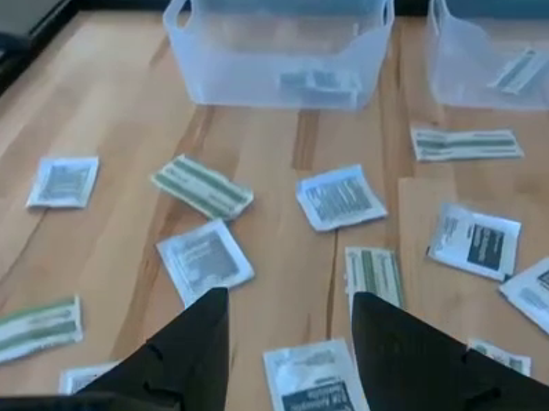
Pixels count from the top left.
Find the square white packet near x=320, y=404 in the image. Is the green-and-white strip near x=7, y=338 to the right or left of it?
left
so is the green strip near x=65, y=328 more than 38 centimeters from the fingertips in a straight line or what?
no
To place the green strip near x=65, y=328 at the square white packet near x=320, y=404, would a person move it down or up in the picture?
down
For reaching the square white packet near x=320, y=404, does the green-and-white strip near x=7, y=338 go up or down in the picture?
down
